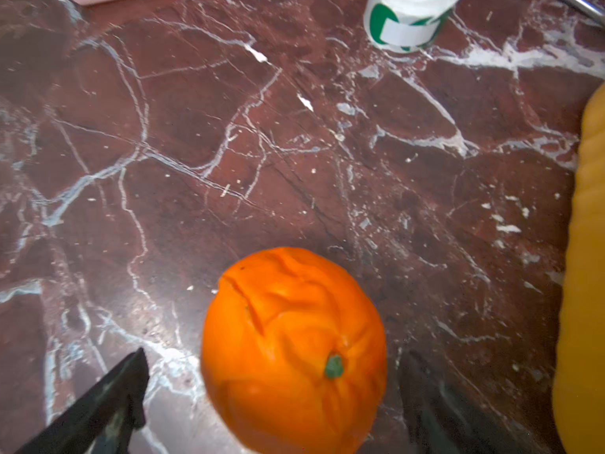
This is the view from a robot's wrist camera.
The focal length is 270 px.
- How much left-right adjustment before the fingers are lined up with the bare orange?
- right: 7 millimeters
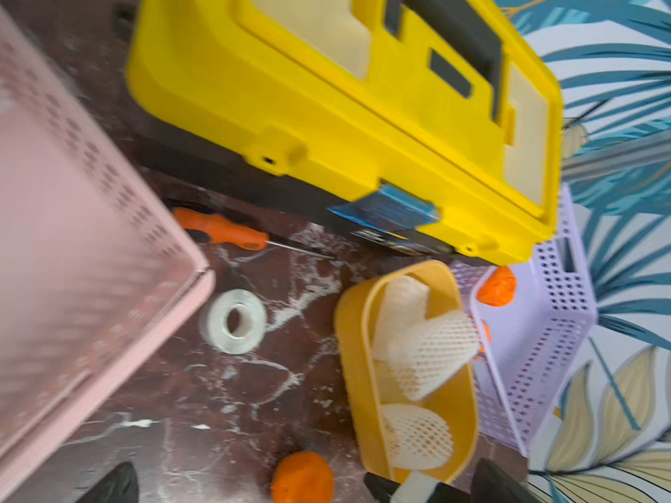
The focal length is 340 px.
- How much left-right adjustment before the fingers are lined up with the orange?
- left: 3 millimeters
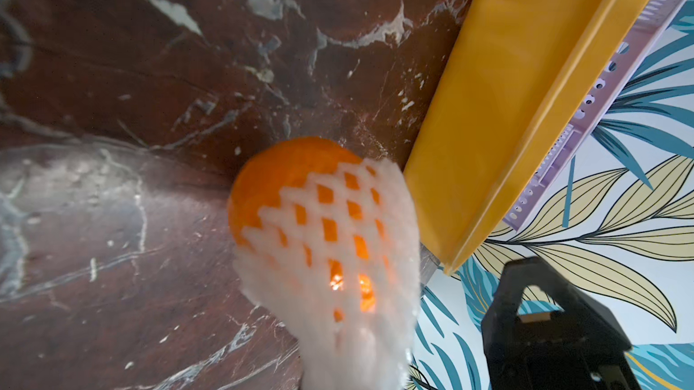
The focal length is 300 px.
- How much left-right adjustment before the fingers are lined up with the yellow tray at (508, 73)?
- right: 94 millimeters
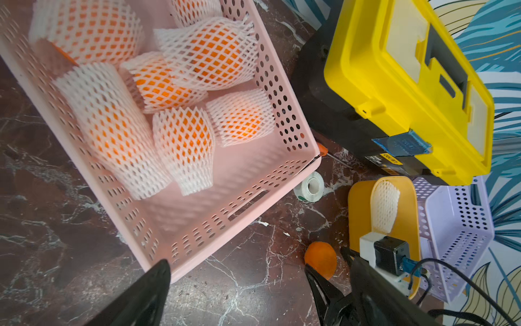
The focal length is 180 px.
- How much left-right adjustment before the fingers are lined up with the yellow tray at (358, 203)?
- right: 205 millimeters
